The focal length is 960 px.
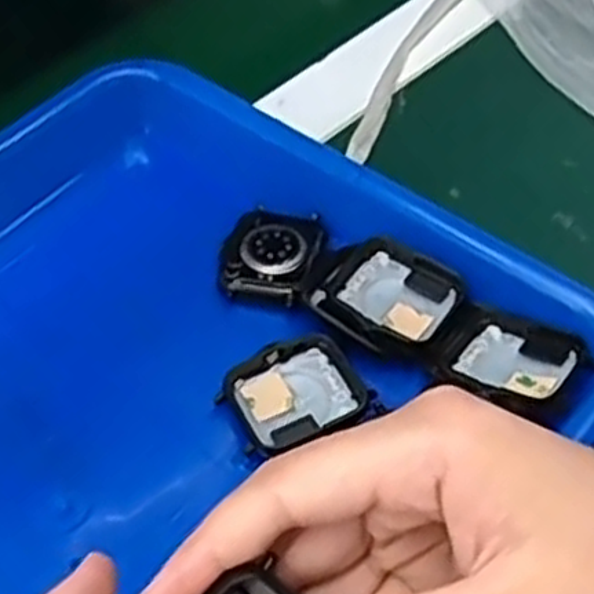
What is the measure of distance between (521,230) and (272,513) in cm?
23.8

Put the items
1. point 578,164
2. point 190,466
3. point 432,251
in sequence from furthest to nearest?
point 578,164, point 432,251, point 190,466

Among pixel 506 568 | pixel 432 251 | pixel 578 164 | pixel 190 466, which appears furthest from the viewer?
pixel 578 164

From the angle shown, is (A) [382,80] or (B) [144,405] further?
(A) [382,80]

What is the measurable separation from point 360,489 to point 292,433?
0.11 m

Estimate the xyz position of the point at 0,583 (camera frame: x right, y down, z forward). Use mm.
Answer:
(-92, 88, 288)

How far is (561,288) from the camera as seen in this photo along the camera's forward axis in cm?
33.3

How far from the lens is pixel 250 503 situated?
21.1 centimetres

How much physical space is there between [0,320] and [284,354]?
0.354 ft

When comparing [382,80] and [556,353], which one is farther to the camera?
[382,80]

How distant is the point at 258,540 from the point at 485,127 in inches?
11.45

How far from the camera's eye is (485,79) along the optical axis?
46.9 cm

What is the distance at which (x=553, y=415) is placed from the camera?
0.30m

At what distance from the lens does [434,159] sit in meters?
0.44

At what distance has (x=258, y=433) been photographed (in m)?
0.32

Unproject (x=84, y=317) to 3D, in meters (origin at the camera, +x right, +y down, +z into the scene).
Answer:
(-0.078, 0.008, 0.354)

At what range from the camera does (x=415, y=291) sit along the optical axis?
347 millimetres

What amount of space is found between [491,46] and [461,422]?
307mm

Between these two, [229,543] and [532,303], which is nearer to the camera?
[229,543]

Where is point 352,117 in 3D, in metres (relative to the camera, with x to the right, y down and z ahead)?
(0.024, -0.078, 0.433)

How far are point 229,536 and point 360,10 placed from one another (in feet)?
3.38

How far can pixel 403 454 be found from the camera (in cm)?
21.1

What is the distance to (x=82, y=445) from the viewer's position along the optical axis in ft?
1.04
